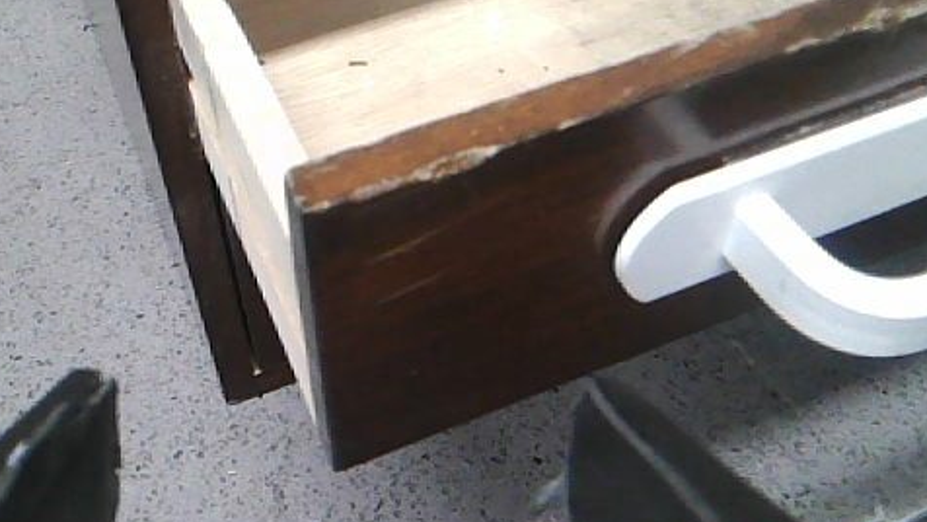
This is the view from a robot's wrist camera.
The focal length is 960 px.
Prompt: Left or right of the claw is the white handle seen at (752, 217)? Answer in JSON.
Response: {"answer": "right"}

Prompt: Estimate the left/right move needed to align the gripper with the drawer seen at (487, 10). Use m. Answer in JSON. Use signs: + is right.
Response: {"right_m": 0.047}

Prompt: What is the projected distance from the fingertips to the white handle seen at (752, 217) along the approach direction? Use m. Answer in JSON.
Response: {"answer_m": 0.052}

Prompt: Find how much the drawer seen at (487, 10) is above or below the end effector axis, per the wrist camera. Use m. Answer in JSON. Use signs: + is up.
Response: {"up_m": 0.014}

Prompt: How far must the end effector move forward until its tips are level with the drawer seen at (487, 10)? Use m. Answer in JSON.
Response: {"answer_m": 0.192}

